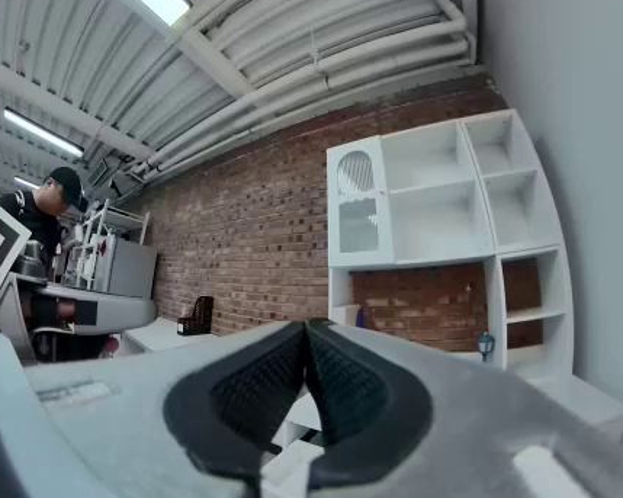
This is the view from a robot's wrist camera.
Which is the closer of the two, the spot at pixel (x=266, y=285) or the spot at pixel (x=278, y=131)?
spot at pixel (x=266, y=285)
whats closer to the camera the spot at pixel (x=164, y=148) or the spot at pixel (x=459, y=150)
spot at pixel (x=459, y=150)
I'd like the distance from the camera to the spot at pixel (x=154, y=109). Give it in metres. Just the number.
1.80
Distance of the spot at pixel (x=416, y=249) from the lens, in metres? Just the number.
1.07
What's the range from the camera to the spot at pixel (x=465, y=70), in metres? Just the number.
1.07
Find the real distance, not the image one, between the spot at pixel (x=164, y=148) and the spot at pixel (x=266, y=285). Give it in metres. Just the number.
1.89
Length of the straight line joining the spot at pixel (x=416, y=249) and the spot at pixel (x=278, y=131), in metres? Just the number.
1.55
